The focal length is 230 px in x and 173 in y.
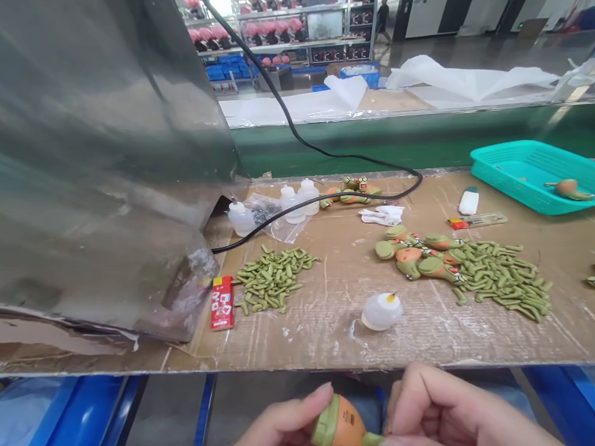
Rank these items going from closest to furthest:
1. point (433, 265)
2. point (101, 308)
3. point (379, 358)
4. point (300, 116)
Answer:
point (101, 308), point (379, 358), point (433, 265), point (300, 116)

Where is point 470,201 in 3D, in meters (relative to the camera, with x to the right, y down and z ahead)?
(0.304, -0.050, 0.400)

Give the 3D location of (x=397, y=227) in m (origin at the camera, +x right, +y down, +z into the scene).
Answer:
(0.152, 0.010, 0.348)

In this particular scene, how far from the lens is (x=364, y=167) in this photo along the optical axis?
20.91 inches

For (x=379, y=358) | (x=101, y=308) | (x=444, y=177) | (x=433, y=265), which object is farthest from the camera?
(x=444, y=177)

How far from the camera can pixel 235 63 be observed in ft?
14.456

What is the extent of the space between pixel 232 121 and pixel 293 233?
0.723m

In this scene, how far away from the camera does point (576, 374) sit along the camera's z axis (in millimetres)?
288

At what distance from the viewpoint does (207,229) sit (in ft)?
1.410

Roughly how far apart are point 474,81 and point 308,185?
921mm

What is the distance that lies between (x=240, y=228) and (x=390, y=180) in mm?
324

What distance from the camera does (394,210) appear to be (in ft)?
1.232

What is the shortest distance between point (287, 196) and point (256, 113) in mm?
723

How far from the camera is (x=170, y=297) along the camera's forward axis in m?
0.251

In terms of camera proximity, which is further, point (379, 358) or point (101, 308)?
point (379, 358)

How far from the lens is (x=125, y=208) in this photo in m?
0.202

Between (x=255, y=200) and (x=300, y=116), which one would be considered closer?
(x=255, y=200)

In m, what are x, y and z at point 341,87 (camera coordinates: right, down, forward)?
(0.162, -0.649, 0.839)

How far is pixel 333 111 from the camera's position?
78.8 cm

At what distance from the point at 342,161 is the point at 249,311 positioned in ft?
1.534

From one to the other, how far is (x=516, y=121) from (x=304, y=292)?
114.7cm

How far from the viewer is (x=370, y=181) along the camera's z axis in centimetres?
48.1
